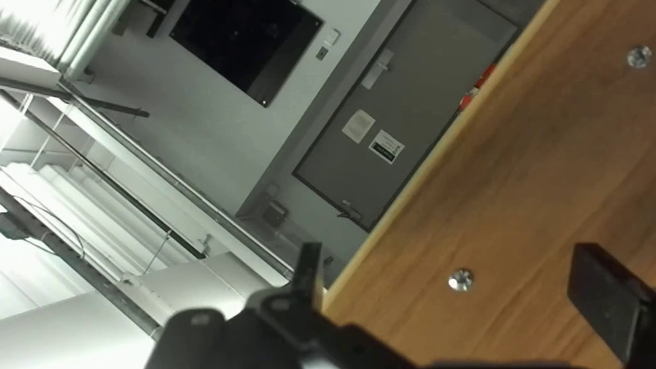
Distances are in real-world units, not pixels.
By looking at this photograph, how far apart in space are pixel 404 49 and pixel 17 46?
10.882 feet

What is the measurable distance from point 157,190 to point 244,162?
0.94m

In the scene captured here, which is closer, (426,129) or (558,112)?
(558,112)

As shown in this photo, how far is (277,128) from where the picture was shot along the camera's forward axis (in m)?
4.55

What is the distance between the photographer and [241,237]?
3.75 metres

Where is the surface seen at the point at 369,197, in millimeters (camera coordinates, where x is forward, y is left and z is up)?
(4784, -435, -135)

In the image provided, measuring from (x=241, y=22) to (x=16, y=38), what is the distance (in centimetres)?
186.3

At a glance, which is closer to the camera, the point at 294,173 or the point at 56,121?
the point at 56,121

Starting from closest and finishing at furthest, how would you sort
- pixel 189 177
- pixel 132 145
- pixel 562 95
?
1. pixel 562 95
2. pixel 132 145
3. pixel 189 177

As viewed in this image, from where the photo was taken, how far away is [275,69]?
4.56 metres

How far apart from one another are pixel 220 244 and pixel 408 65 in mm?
2613

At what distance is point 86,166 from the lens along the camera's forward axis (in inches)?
153.96

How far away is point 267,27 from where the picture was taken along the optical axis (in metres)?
4.57

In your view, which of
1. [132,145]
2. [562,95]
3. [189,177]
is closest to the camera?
[562,95]

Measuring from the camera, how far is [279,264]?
368.1cm

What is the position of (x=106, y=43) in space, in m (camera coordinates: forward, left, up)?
(4.645, 2.146, 1.369)

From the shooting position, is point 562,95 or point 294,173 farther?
point 294,173

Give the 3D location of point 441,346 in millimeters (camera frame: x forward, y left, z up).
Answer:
(193, -49, -70)

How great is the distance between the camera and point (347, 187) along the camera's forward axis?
480.4 centimetres

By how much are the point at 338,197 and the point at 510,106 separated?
464.1 centimetres

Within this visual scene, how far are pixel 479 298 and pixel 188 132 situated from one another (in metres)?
4.66

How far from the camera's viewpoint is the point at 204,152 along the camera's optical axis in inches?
180.04

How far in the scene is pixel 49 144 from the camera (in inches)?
153.54
